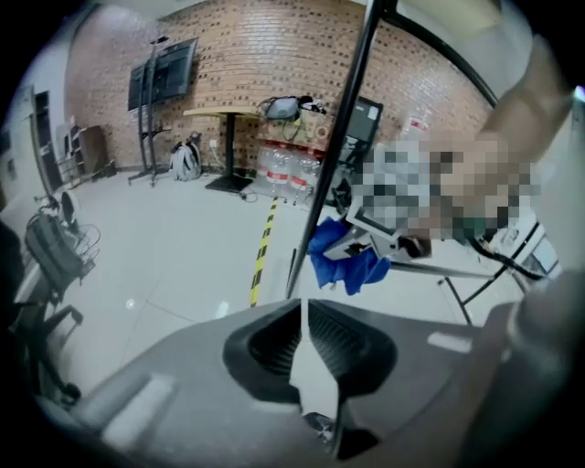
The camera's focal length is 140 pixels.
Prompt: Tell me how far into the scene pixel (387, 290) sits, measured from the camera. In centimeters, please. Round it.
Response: 65 centimeters, roughly.

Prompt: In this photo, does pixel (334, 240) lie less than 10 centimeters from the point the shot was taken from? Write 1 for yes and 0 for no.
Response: 0

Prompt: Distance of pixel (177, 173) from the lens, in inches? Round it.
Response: I'd estimate 43 inches.

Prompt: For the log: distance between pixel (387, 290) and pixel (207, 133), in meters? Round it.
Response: Around 2.10 meters.

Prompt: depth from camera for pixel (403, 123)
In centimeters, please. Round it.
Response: The camera is 108 centimeters from pixel (403, 123).

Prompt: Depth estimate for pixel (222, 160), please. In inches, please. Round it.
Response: That's 53 inches.

